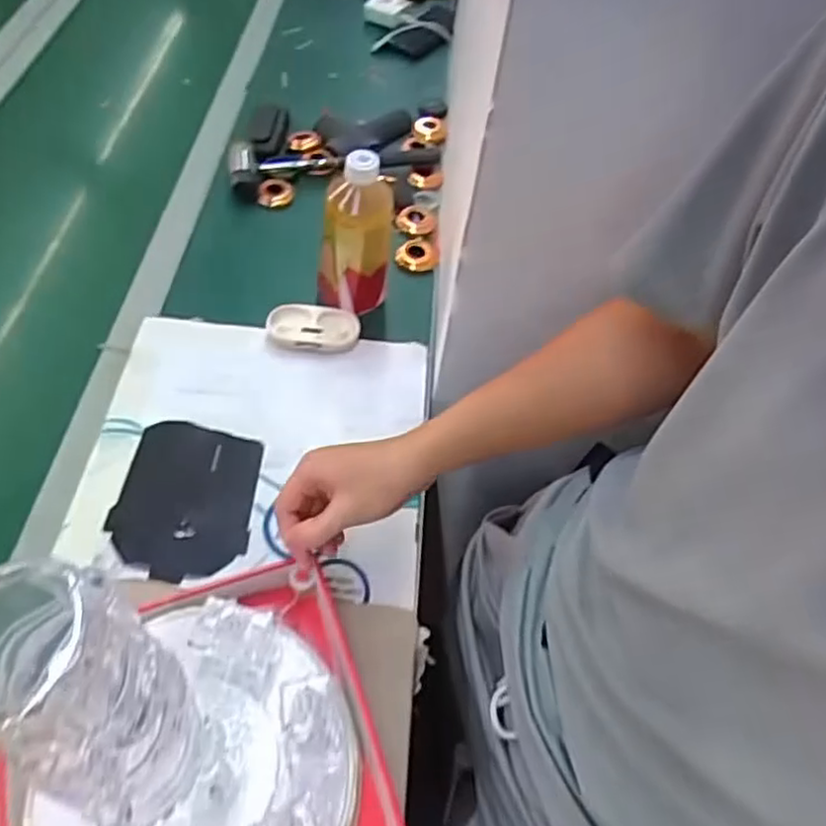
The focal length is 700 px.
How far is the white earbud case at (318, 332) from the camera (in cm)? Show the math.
Endpoints: (264, 324), (360, 333)
Physical size ≈ 10.1 cm
Size in pixels = √((360 - 264)² + (333 - 324)²) = 96 px
Depth = focal length × physical size / size in pixels = 700 × 10.1 / 96 = 73.6 cm
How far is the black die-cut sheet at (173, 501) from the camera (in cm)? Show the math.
Endpoints: (202, 426), (160, 580)
Physical size ≈ 14.4 cm
Size in pixels = √((202 - 160)² + (580 - 426)²) = 160 px
Depth = focal length × physical size / size in pixels = 700 × 14.4 / 160 = 63.0 cm
